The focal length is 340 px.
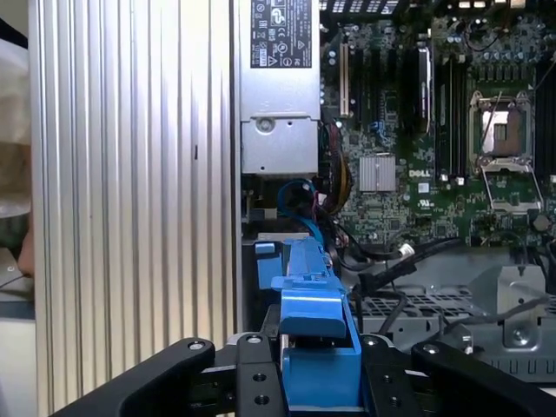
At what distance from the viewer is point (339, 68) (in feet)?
1.342

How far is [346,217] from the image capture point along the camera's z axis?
1.396 ft

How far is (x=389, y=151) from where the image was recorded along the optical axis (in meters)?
0.421

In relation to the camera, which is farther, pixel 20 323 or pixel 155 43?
pixel 20 323

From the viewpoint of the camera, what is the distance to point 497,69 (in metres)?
0.413

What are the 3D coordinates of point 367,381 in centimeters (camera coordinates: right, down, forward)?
(2.4, 4.7, 9.4)

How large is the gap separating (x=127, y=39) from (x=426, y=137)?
0.402 m

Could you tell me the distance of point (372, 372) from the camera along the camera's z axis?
3.78 inches

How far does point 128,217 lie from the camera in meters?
0.448

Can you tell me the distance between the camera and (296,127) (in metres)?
0.281

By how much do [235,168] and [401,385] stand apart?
216 mm

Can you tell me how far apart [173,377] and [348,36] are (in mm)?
427

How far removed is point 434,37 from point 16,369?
2.593ft

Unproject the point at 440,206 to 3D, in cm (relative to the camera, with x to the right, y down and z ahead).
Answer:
(20.0, -0.7, 42.4)

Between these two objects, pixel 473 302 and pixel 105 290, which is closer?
pixel 473 302

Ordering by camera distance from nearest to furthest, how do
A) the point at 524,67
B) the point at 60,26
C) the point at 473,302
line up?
the point at 473,302 < the point at 524,67 < the point at 60,26

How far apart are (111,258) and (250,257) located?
0.243 m

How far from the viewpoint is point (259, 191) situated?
1.094 feet

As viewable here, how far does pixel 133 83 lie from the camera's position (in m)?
0.447

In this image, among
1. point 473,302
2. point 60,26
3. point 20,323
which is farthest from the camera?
point 20,323

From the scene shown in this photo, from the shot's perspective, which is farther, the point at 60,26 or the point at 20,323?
the point at 20,323

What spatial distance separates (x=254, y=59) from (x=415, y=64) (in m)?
0.188

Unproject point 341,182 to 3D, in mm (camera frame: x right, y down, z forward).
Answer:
(65, -31, 353)
